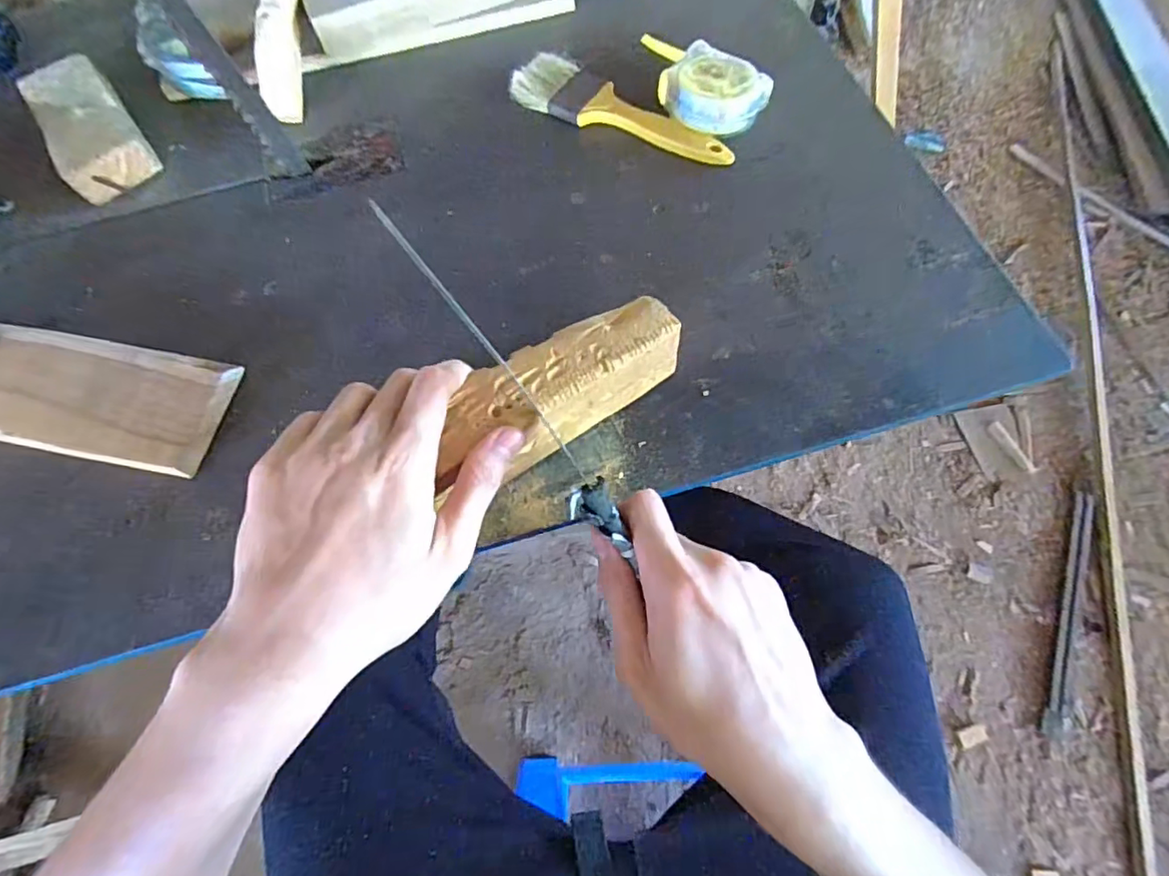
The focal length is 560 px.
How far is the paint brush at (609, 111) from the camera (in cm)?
41.3
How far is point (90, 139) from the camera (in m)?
0.415
